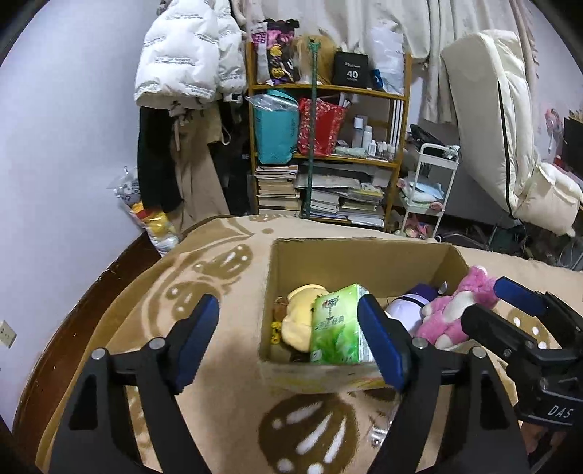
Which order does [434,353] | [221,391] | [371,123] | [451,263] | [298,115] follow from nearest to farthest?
[434,353] → [221,391] → [451,263] → [298,115] → [371,123]

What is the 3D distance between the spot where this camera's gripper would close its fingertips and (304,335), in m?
0.099

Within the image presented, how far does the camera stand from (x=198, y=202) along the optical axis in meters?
1.013

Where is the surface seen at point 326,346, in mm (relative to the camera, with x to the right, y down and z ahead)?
(33, 94, 177)

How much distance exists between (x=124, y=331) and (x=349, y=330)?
1.122 feet

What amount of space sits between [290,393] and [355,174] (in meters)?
1.029

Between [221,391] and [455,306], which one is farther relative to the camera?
[221,391]

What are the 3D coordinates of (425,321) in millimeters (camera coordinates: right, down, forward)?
(146, 89, 195)

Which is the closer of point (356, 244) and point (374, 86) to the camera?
point (356, 244)

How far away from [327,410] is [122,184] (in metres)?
1.072

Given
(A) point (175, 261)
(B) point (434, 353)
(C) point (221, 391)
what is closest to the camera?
(B) point (434, 353)

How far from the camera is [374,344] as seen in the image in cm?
8.9

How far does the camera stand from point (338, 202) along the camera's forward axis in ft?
3.577

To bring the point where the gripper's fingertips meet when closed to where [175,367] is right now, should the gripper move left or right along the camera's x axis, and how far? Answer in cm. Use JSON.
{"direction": "left", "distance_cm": 3.8}

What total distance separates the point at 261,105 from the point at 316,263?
2.568 feet

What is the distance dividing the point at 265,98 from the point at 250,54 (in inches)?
8.93

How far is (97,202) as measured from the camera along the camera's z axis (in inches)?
28.27

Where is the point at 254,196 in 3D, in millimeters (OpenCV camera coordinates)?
(-167, -206, 1098)

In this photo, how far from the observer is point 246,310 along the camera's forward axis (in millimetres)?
311

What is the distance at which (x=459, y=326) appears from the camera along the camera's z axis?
15.6 centimetres

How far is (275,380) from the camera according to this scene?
6.54 inches

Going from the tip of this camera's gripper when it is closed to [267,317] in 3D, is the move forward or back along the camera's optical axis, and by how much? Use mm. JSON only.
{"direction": "forward", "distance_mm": 65}

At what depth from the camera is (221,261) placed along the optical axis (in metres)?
0.401

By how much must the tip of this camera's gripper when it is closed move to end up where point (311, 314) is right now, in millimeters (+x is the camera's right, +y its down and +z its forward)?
(24, 45, 94)

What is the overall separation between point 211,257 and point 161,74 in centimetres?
55.6

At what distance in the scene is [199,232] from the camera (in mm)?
509

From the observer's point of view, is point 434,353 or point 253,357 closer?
point 434,353
